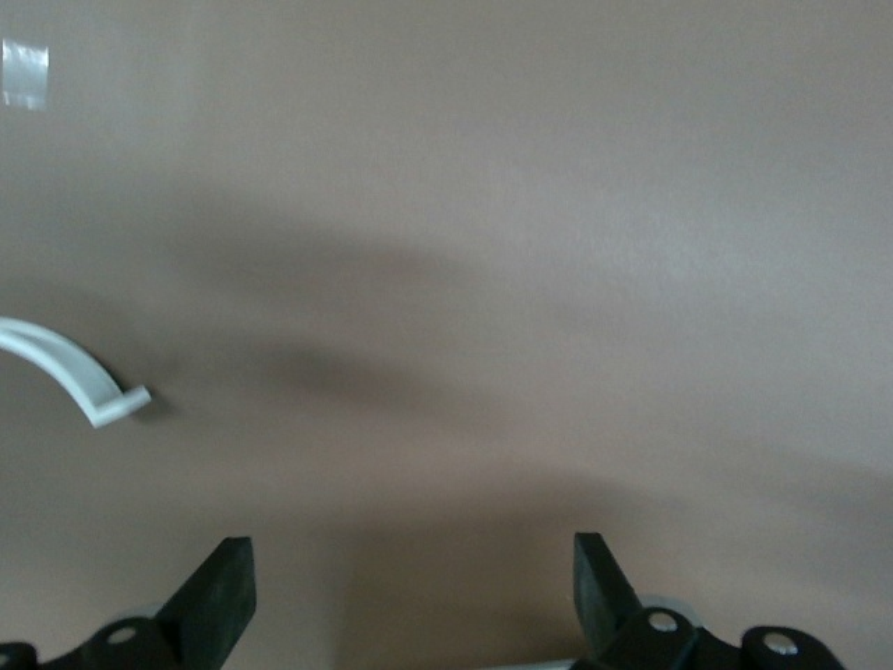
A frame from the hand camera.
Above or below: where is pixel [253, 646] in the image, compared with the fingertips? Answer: In the image, pixel [253, 646] is below the fingertips.
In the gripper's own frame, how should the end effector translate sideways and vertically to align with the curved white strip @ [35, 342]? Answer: Shift 24.2 centimeters left and 4.7 centimeters up.
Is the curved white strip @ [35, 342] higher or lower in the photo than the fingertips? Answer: The curved white strip @ [35, 342] is higher in the photo.
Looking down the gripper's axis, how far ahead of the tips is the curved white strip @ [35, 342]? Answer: That'd be 16.5 centimeters.
